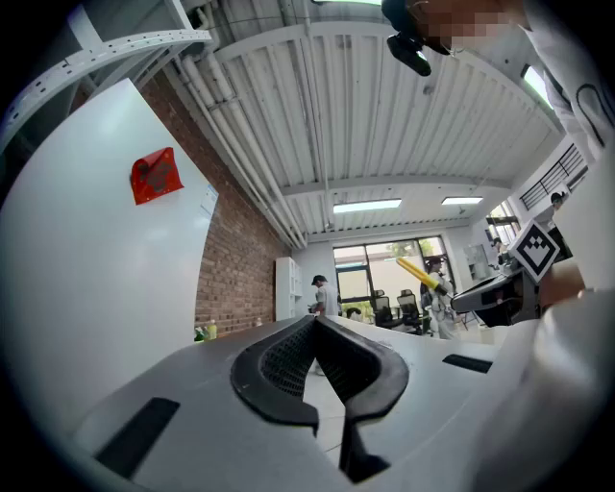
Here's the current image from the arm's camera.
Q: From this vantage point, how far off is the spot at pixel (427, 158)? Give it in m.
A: 1.70
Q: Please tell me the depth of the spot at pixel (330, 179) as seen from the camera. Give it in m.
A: 2.20
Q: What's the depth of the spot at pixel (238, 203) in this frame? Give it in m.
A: 1.67
